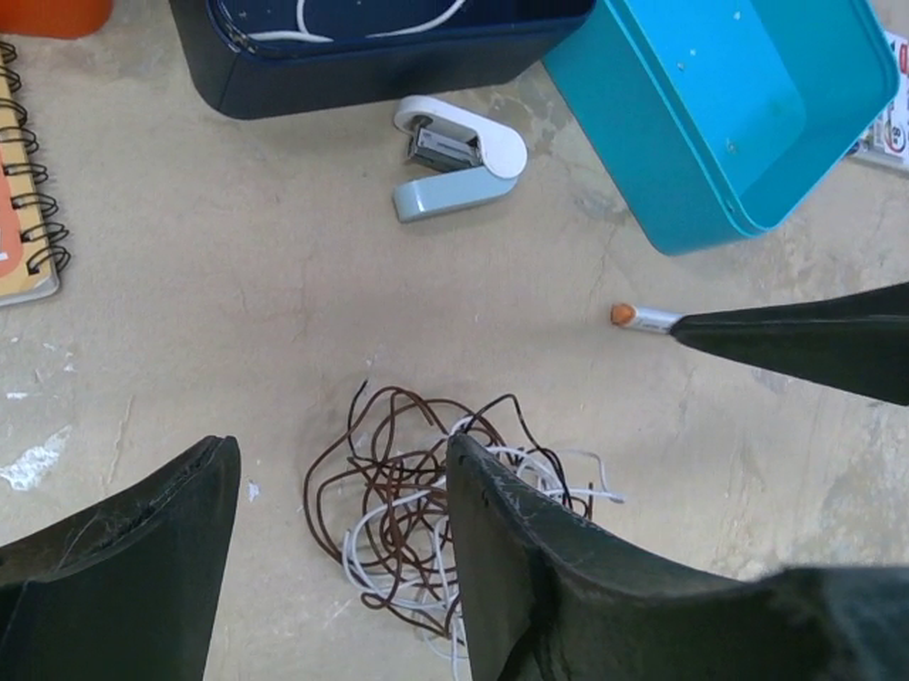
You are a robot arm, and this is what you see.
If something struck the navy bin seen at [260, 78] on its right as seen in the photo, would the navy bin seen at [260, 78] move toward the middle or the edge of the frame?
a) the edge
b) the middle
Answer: a
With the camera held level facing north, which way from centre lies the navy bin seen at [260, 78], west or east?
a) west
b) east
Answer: a
